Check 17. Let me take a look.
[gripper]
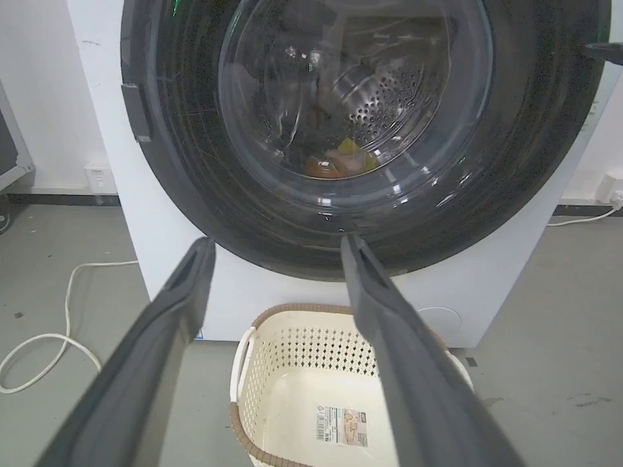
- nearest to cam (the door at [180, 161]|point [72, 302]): door at [180, 161]
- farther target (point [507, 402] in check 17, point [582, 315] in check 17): point [582, 315] in check 17
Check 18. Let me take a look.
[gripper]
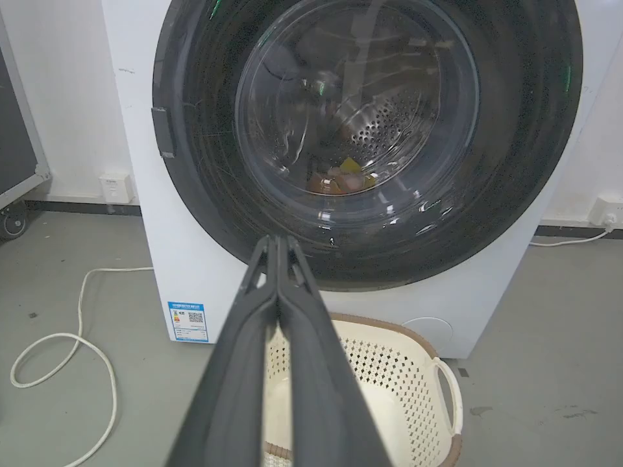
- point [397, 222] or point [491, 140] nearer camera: point [491, 140]
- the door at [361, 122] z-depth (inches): 17.4
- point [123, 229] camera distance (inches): 40.0
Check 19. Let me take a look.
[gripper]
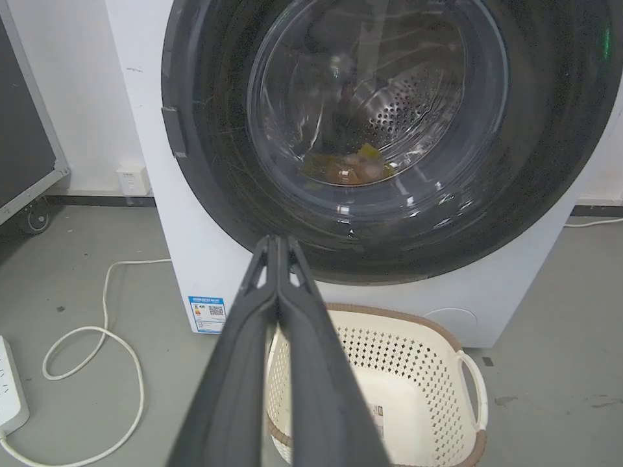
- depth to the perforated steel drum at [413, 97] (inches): 16.0
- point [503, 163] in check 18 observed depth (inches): 16.0
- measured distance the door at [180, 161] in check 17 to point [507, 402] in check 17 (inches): 26.4
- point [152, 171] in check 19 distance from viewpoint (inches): 17.0
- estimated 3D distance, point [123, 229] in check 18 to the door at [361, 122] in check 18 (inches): 36.1
